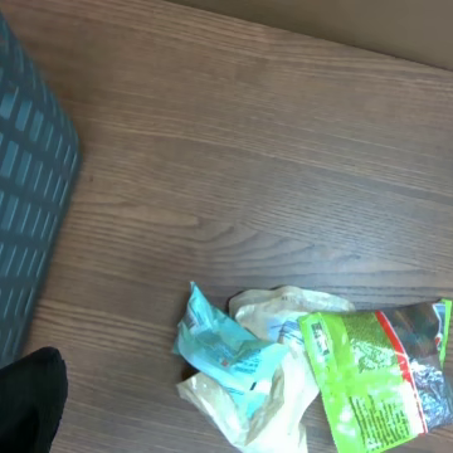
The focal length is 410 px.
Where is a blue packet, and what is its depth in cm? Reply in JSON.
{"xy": [237, 357], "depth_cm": 37.0}
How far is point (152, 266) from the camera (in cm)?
45.0
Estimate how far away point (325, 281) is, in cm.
46.1
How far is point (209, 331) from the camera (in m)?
0.389
